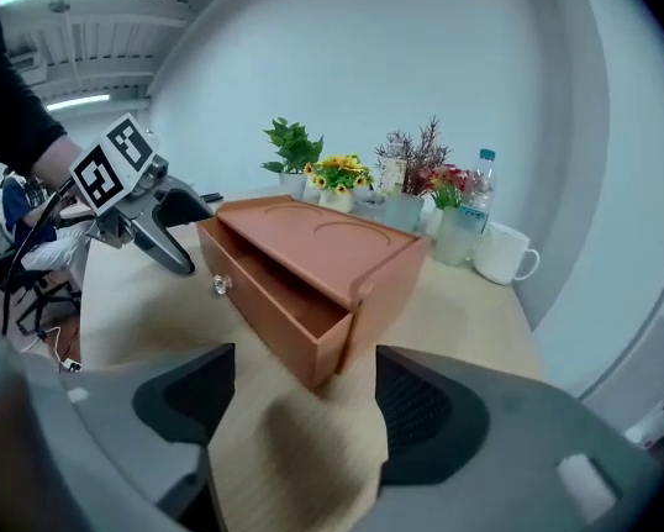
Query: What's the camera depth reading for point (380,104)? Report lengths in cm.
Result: 65.8 cm
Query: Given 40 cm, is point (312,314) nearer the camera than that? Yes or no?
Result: Yes
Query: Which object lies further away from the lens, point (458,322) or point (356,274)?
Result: Point (458,322)
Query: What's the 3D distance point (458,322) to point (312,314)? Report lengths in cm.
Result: 17.2 cm
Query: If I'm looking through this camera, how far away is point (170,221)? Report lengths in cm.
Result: 22.9 cm
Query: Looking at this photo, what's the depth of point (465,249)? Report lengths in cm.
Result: 29.4 cm
